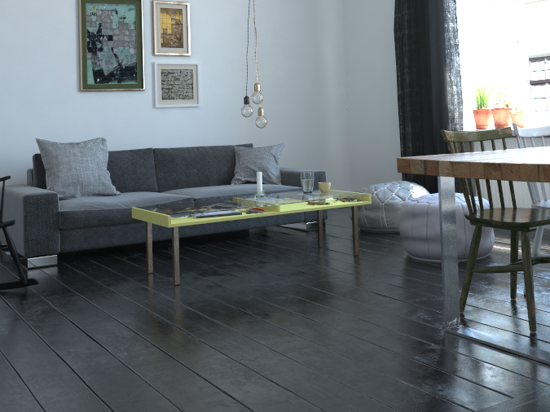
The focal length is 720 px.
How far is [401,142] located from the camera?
21.4ft

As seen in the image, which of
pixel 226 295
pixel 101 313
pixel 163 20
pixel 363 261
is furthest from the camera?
pixel 163 20

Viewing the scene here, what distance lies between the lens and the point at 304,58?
7.12 m

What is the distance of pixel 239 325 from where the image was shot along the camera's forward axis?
130 inches

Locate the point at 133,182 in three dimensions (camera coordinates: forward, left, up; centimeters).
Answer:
(590, 114, 19)

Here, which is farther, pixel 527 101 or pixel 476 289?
pixel 527 101

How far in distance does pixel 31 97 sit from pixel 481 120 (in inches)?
147

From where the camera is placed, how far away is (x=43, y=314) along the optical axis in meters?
3.68

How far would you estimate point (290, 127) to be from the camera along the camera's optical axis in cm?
710

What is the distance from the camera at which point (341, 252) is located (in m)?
4.93

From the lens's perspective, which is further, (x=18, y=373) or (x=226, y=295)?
(x=226, y=295)

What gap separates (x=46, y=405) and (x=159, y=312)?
3.71ft

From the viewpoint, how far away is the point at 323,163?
733 centimetres

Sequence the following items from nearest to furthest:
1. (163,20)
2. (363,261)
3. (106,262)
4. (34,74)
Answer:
1. (363,261)
2. (106,262)
3. (34,74)
4. (163,20)

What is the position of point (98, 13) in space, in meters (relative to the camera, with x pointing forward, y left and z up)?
(6.06, 1.52, 1.64)

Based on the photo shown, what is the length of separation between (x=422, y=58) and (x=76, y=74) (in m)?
2.96

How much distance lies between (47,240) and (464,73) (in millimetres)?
3653

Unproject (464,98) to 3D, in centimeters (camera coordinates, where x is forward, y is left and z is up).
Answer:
(617, -166, 93)

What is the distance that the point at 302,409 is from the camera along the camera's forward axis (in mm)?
2345

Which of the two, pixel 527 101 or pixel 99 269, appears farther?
pixel 527 101

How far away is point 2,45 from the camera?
572cm

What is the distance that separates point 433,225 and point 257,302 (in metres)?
1.33

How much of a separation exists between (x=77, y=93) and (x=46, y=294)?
2.42m
